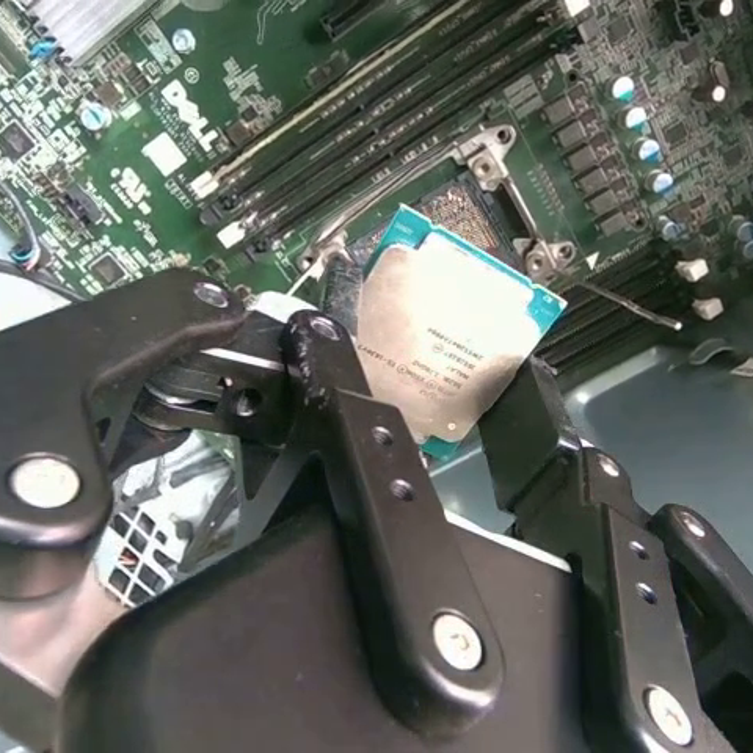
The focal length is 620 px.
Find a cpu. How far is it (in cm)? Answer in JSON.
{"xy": [449, 336], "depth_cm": 14.2}
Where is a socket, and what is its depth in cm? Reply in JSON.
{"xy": [476, 189], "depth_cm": 25.1}
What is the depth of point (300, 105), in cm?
23.6
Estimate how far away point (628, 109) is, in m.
0.235
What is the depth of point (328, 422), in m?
0.087
